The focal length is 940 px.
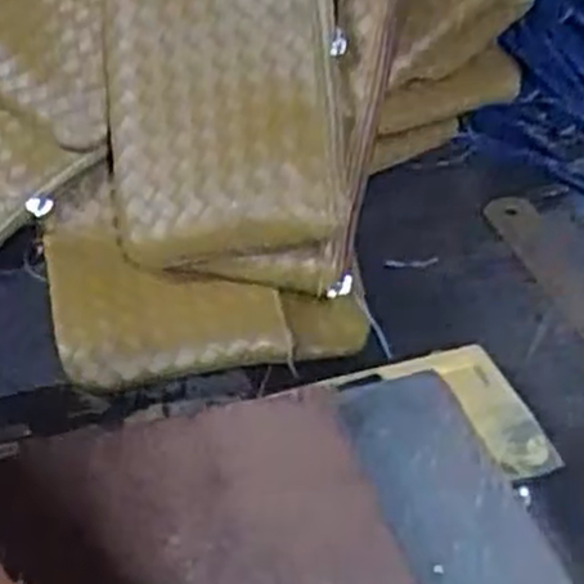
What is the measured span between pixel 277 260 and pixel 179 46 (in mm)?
112

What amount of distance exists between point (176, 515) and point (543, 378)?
0.26m

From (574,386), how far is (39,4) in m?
0.33

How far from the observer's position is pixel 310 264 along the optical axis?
0.45 m

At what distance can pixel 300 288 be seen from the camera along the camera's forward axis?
18.12 inches

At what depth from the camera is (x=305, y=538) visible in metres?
0.28

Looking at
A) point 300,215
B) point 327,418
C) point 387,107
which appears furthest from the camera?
point 387,107

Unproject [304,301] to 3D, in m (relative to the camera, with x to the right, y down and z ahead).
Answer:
(0.005, 0.005, 0.465)

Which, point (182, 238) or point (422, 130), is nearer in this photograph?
point (182, 238)

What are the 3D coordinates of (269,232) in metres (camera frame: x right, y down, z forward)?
(-0.011, -0.027, 0.433)

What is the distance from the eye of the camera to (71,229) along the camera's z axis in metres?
0.49

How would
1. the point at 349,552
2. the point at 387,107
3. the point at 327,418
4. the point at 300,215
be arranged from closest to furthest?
the point at 349,552 → the point at 327,418 → the point at 300,215 → the point at 387,107

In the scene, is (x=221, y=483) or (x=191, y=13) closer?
(x=221, y=483)

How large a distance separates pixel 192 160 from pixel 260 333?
87 millimetres

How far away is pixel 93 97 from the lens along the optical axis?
474 mm

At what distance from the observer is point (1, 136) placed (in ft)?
1.61

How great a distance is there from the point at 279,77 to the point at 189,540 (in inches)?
9.67

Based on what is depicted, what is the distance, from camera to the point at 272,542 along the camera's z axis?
0.926ft

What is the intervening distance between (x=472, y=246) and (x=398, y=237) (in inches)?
1.68

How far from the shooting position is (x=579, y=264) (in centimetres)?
55.3

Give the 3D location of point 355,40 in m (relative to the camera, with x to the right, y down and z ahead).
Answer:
(0.029, -0.118, 0.453)

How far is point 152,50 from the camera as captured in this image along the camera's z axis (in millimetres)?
447

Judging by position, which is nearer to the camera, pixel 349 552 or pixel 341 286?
pixel 349 552
